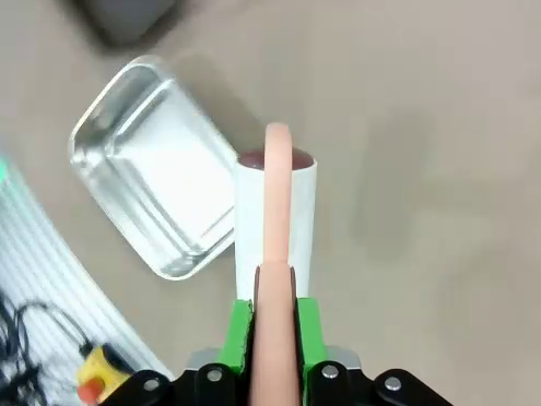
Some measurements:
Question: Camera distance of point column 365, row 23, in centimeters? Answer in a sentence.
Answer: In this image, the depth of point column 365, row 23 is roughly 33.8 cm.

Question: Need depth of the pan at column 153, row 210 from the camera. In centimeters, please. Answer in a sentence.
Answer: From where the picture was taken, the pan at column 153, row 210 is about 40.0 cm away.

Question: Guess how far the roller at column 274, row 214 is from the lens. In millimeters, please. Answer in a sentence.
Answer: In this image, the depth of the roller at column 274, row 214 is roughly 168 mm.

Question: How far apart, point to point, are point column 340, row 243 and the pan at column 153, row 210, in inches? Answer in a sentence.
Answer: A string stretched from point column 340, row 243 to the pan at column 153, row 210 would measure 7.6 in.

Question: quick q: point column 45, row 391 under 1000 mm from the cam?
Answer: yes

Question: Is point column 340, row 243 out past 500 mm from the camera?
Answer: no

